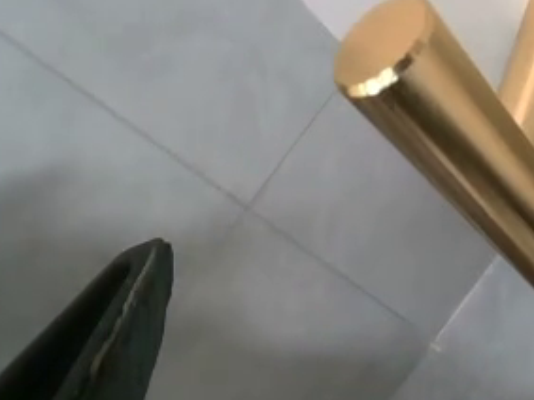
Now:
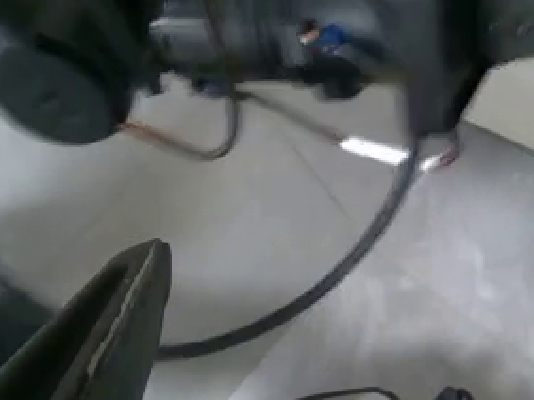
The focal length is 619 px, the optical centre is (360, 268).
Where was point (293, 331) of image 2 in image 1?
[416, 387]
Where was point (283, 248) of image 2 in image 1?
[393, 306]
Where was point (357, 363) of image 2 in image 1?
out of view
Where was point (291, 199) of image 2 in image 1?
[394, 256]
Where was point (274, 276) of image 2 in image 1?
[387, 335]
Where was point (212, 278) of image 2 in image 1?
[317, 348]
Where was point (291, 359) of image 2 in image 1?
out of view
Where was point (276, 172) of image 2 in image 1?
[372, 233]
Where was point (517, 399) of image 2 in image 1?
out of view
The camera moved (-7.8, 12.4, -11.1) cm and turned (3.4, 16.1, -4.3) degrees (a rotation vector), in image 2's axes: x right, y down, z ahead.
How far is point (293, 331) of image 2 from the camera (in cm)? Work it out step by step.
Same point in image 1: (416, 387)
Lens distortion: small
With the camera's turn undone = (416, 387) rotated by (-3.4, -16.1, 4.3) degrees = (229, 425)
Parallax in y = 425 − 331 = 94 px
Pixels from centre = 425 − 268 = 157 px
Depth = (focal length × move down − pixels from centre × move ahead) / parallax = (619 × 12.4 − 157 × (-11.1)) / 94 = (7675.6 − (-1742.7)) / 94 = 9418.3 / 94 = 100.2 cm
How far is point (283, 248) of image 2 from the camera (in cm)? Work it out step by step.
Same point in image 1: (393, 306)
Lens distortion: small
With the camera's turn undone = (393, 306) rotated by (-3.4, -16.1, 4.3) degrees = (212, 340)
Parallax in y = 340 − 248 = 92 px
Pixels from centre = 340 − 268 = 72 px
Depth = (focal length × move down − pixels from centre × move ahead) / parallax = (619 × 12.4 − 72 × (-11.1)) / 92 = (7675.6 − (-799.2)) / 92 = 8474.8 / 92 = 92.1 cm
